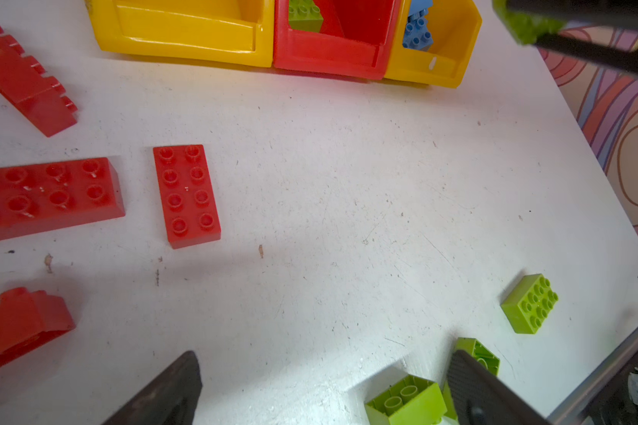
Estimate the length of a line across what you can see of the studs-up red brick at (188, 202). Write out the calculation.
Real size ~ 6.6 cm
Edge pixels: (178, 146), (196, 244)
Apparent size = sqrt((196 - 178)**2 + (244 - 146)**2) = 100 px
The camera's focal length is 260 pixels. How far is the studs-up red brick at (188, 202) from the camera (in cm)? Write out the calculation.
Distance from the camera = focal length * real size / apparent size = 260 * 6.6 / 100 = 17.2 cm
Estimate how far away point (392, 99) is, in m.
0.314
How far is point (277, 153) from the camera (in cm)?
23.0
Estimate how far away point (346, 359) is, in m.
0.200
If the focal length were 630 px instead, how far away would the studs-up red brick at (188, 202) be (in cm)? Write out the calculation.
Distance from the camera = focal length * real size / apparent size = 630 * 6.6 / 100 = 41.6 cm
